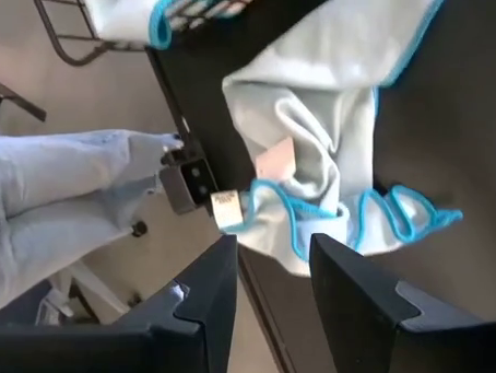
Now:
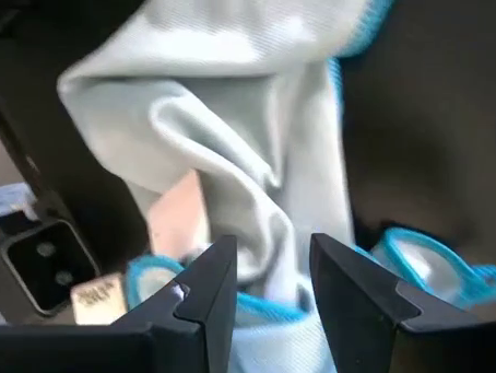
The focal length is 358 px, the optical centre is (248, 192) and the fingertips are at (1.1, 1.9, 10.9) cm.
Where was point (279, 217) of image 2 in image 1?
[333, 168]
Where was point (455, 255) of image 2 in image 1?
[430, 205]
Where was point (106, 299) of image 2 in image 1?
[229, 201]
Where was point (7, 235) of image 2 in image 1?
[177, 161]
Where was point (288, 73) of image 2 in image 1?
[350, 92]
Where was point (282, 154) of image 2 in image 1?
[339, 135]
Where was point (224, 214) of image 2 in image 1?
[303, 163]
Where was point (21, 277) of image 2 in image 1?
[186, 184]
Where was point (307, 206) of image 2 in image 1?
[349, 164]
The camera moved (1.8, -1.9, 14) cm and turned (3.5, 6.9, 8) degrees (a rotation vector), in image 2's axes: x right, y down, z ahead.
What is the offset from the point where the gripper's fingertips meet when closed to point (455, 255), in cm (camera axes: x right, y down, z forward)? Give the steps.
In image 1: (430, 205)
Lens distortion: small
Corrected for the turn = (430, 205) rotated by (-3.5, -6.9, -8) degrees = (381, 204)
Parallax in x = 381 - 455 = -74 px
Pixels from centre = 381 - 248 = 133 px
Depth = (focal length · move right - pixels from centre · move ahead) / parallax = (358 · 1.8 - 133 · 14) / (-74) = (644.4 - 1862) / (-74) = -1217.6 / (-74) = 16.5 cm
Right of the camera ≈ 9.7 cm
Down from the camera ≈ 2.9 cm
From the fingertips = (right, down, depth) - fingertips = (9.7, 2.9, 16.5) - (1.1, 1.9, 10.9) = (8.6, 1.0, 5.6) cm
Would the fingertips close on that exact spot? no
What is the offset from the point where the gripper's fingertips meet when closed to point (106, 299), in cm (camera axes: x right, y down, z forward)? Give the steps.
In image 1: (229, 201)
Lens distortion: small
Corrected for the turn = (229, 201) rotated by (-3.5, -6.9, -8) degrees = (188, 229)
Parallax in x = 188 - 106 = 82 px
Pixels from centre = 188 - 248 = -60 px
Depth = (focal length · move right - pixels from centre · move ahead) / parallax = (358 · 1.8 - (-60) · 14) / 82 = (644.4 - (-840)) / 82 = 1484.4 / 82 = 18.1 cm
Right of the camera = (x - centre x) · depth / focal length = (106 - 248) · 18.1 / 358 = -7.2 cm
Down from the camera = (y - centre y) · depth / focal length = (299 - 192) · 18.1 / 358 = 5.4 cm
From the fingertips = (right, down, depth) - fingertips = (-7.2, 5.4, 18.1) - (1.1, 1.9, 10.9) = (-8.3, 3.5, 7.2) cm
Would the fingertips close on that exact spot? no
